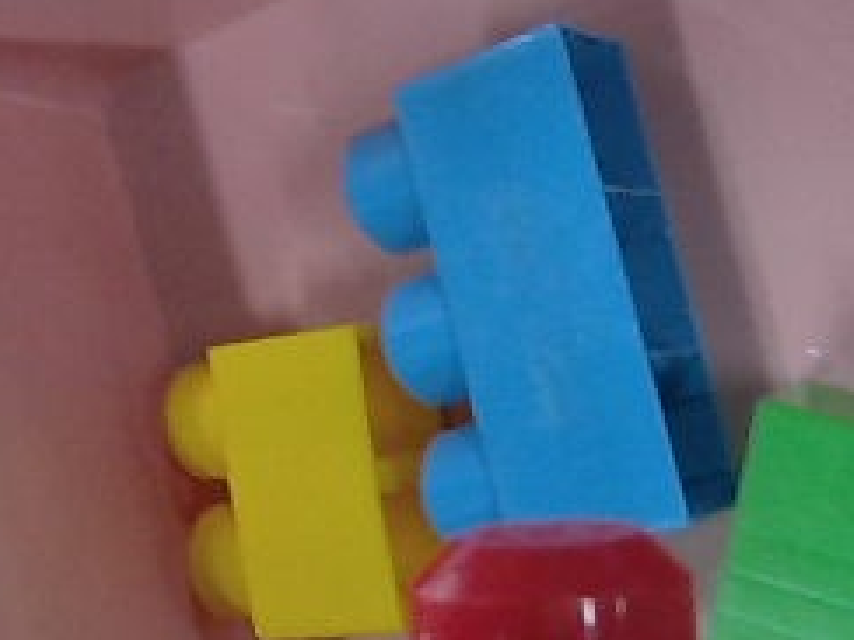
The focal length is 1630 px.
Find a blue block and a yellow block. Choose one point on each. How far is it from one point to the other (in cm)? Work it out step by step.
Blue block: at (551, 323), depth ~ 30.5 cm
Yellow block: at (316, 540), depth ~ 33.6 cm
Offset across the image ~ 6.3 cm
Depth offset = 33.6 - 30.5 = 3.1 cm
Distance = sqrt(offset across the image**2 + depth offset**2) = sqrt(6.3**2 + 3.1**2) = 7.0 cm
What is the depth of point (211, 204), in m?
0.376
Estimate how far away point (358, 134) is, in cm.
32.9
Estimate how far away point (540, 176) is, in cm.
30.2
